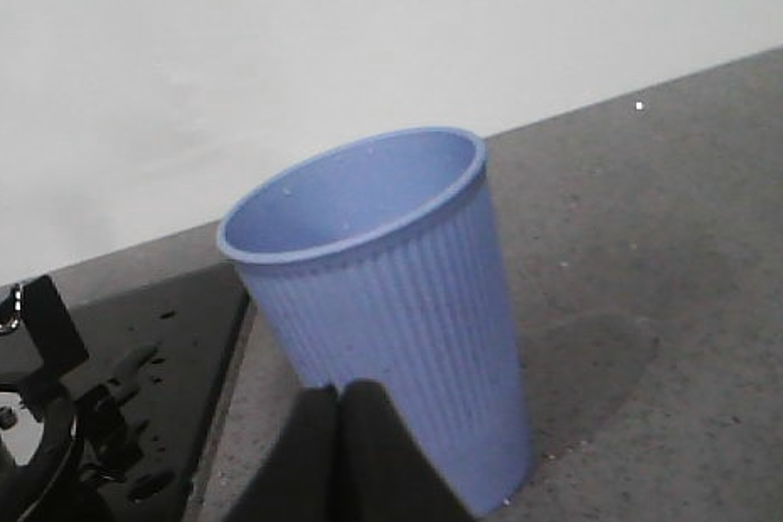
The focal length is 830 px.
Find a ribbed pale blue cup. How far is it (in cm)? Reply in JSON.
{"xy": [364, 251], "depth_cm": 21.1}
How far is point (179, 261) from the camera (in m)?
0.545
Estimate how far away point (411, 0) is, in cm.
53.2
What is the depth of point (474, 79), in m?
0.552
